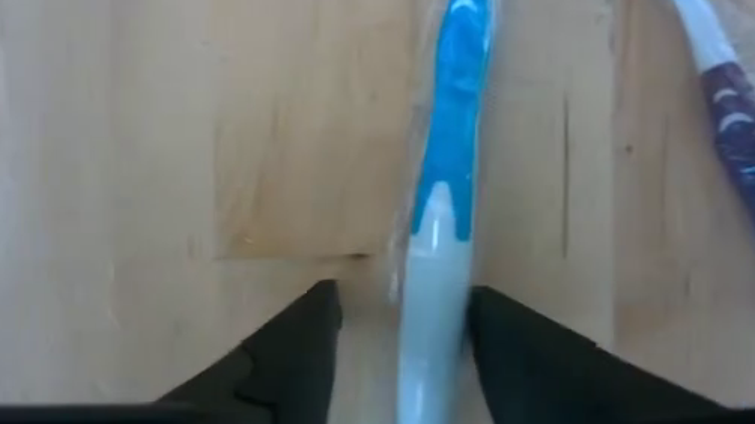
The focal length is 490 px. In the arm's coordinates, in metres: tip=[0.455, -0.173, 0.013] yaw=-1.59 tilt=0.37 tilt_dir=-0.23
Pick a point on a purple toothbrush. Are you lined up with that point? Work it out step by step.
Purple toothbrush: at (749, 170)
Going straight down, the gripper lands at: (404, 304)
Gap right in the image ≈ 0.063 m
Gap up in the image ≈ 0.028 m
Image right, in the arm's axes = (cos(yaw), sin(yaw)) = (cos(-1.59), sin(-1.59)) = (-0.019, -1.000)
Image up, in the arm's axes = (-sin(yaw), cos(yaw)) = (1.000, -0.019)
Move = gap right * image right + gap up * image up = 0.063 * (-0.019, -1.000) + 0.028 * (1.000, -0.019) = (0.027, -0.064) m
Goal = tip + move = (0.455, -0.173) + (0.027, -0.064) = (0.482, -0.237) m
Length of the move = sqrt(0.027^2 + (-0.064)^2) = 0.069 m
Lined up (within 0.02 m)? 0.069 >= 0.02, so no
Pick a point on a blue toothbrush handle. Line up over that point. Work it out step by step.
Blue toothbrush handle: at (444, 230)
Going straight down, the gripper lands at: (404, 304)
Gap right in the image ≈ 0.004 m
Gap up in the image ≈ 0.017 m
Image right, in the arm's axes = (cos(yaw), sin(yaw)) = (cos(-1.59), sin(-1.59)) = (-0.019, -1.000)
Image up, in the arm's axes = (-sin(yaw), cos(yaw)) = (1.000, -0.019)
Move = gap right * image right + gap up * image up = 0.004 * (-0.019, -1.000) + 0.017 * (1.000, -0.019) = (0.017, -0.004) m
Goal = tip + move = (0.455, -0.173) + (0.017, -0.004) = (0.472, -0.177) m
Length of the move = sqrt(0.017^2 + (-0.004)^2) = 0.017 m
Lined up before moving (within 0.02 m)? 0.017 < 0.02, so yes
